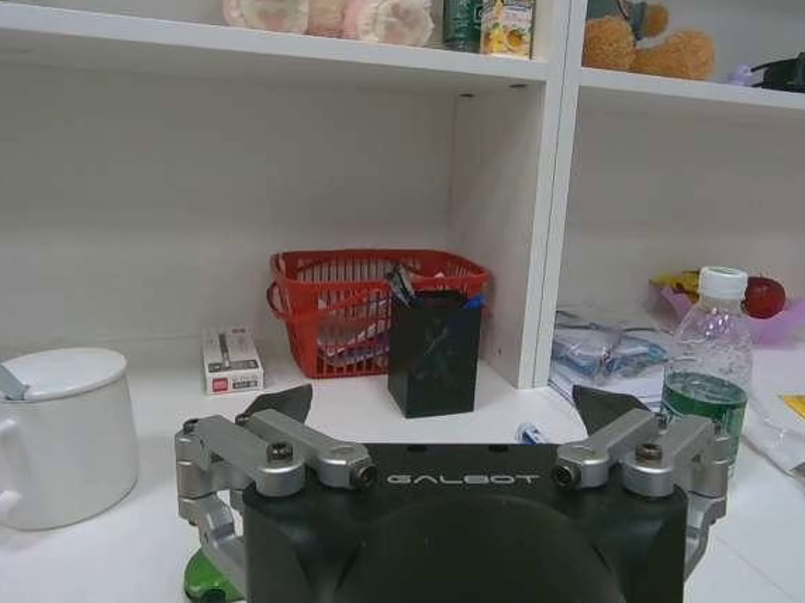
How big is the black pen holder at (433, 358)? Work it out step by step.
True span ≈ 12.6 cm
Endpoints: (430, 415), (437, 291)
Span in pixels = √((437 - 430)² + (415 - 291)²) = 124 px
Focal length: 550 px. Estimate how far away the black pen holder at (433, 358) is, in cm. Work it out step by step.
Distance from the camera = focal length · true span / span in pixels = 550 · 12.6 / 124 = 55.9 cm
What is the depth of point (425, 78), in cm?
57.1
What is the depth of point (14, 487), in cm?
34.8
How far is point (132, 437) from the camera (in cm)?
40.5
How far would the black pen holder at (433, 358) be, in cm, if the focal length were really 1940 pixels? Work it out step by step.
Distance from the camera = focal length · true span / span in pixels = 1940 · 12.6 / 124 = 197.1 cm
